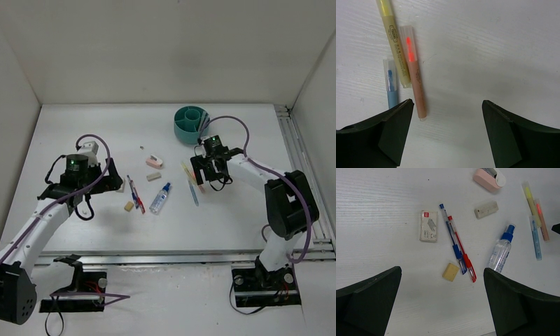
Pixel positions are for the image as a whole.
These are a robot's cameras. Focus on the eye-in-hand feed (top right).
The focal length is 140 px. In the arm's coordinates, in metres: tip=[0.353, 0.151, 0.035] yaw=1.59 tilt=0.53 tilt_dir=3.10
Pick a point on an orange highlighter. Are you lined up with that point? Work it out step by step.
Orange highlighter: at (414, 80)
Where the gripper would land: (446, 91)
Error right in the image ~ -0.038 m
Error up in the image ~ 0.018 m
Image right, in the arm's axes = (cos(yaw), sin(yaw)) = (cos(1.59), sin(1.59)) = (-0.019, 1.000)
Image up, in the arm's axes = (-sin(yaw), cos(yaw)) = (-1.000, -0.019)
Move = error right * image right + error up * image up = -0.038 * (-0.019, 1.000) + 0.018 * (-1.000, -0.019) = (-0.017, -0.038) m
Target = tip + move = (0.353, 0.151) + (-0.017, -0.038) = (0.336, 0.113) m
Distance to move = sqrt((-0.017)**2 + (-0.038)**2) = 0.042 m
Lined up (within 0.02 m)? 0.042 >= 0.02, so no
